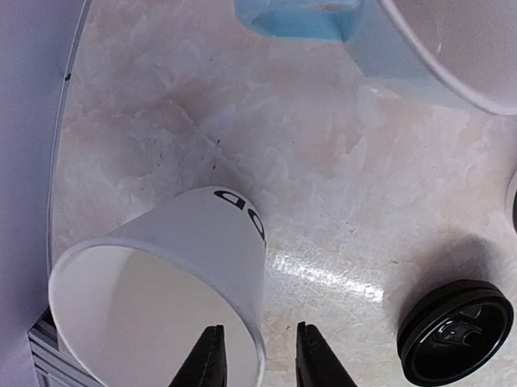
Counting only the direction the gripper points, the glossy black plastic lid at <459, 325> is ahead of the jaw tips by 0.050m.
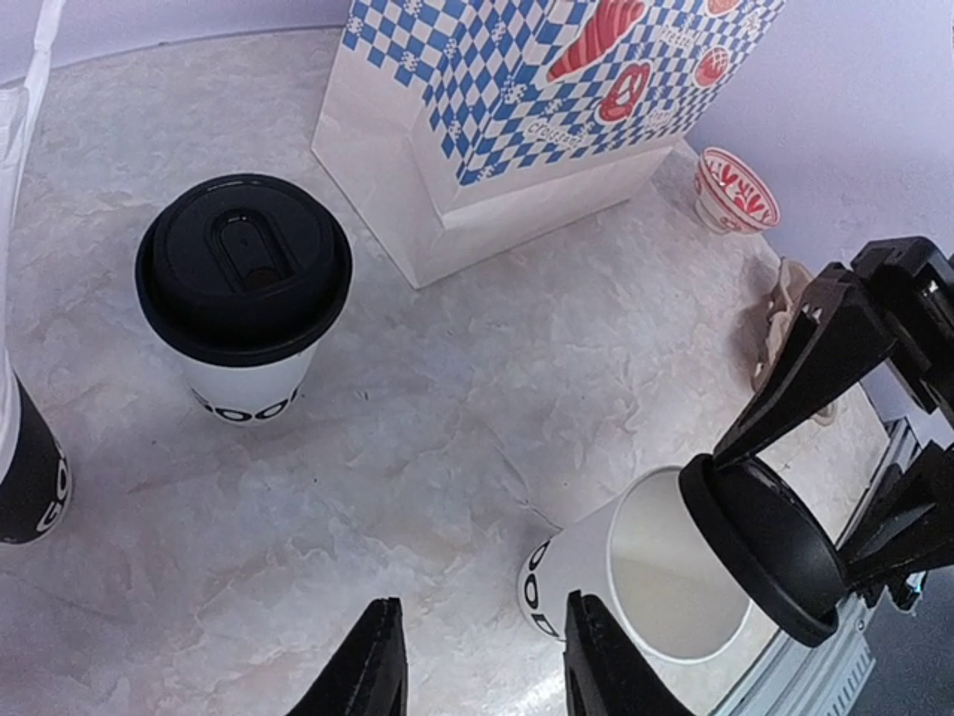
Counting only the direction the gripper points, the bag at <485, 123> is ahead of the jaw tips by 0.202m.
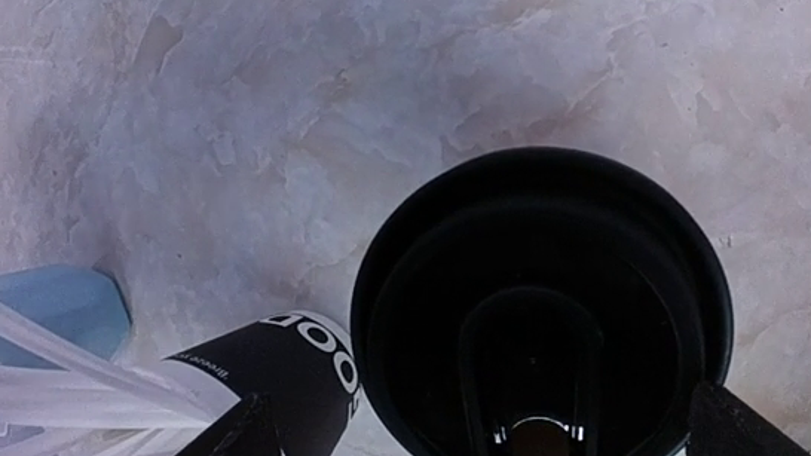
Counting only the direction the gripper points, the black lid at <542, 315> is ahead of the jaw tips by 0.016m.
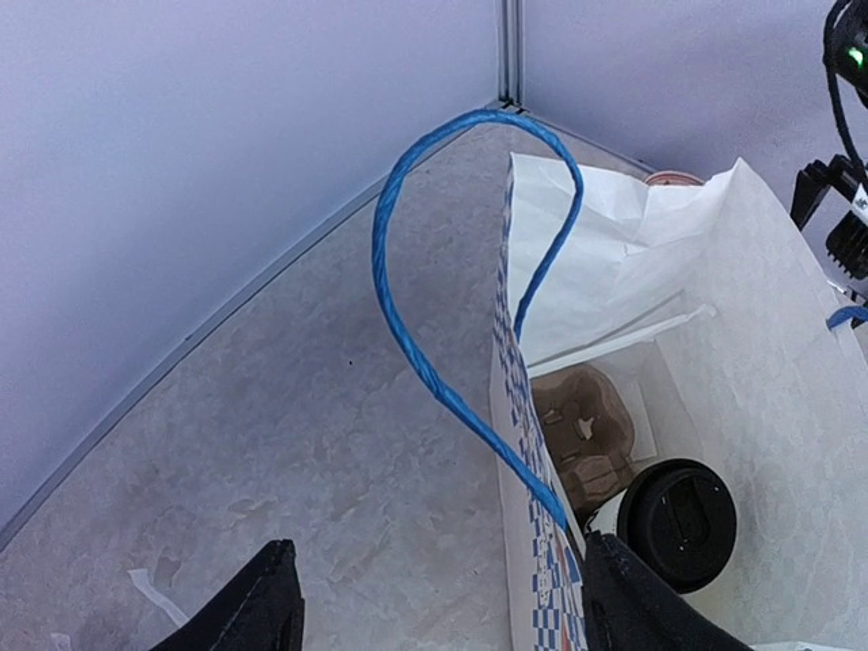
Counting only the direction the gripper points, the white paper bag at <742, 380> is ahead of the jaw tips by 0.161m.
